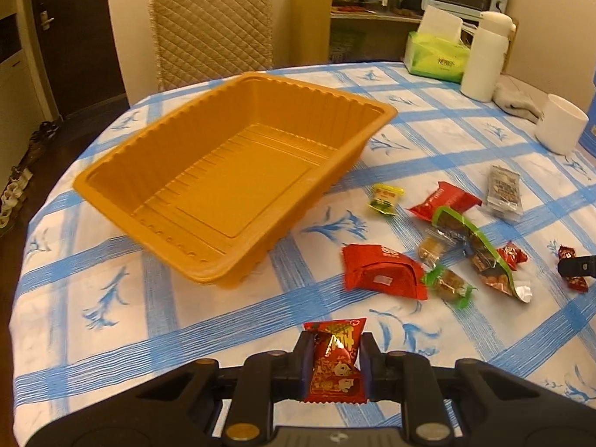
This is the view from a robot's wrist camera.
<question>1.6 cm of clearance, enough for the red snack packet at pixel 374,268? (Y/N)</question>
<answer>N</answer>
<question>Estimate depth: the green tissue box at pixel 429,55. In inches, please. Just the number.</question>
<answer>21.3</answer>
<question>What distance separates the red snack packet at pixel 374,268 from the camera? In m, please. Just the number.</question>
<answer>0.238</answer>
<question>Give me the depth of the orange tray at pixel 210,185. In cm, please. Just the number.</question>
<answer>31.6</answer>
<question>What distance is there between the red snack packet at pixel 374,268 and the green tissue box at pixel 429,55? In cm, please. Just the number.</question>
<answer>53.6</answer>
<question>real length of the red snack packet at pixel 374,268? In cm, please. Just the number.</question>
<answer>6.2</answer>
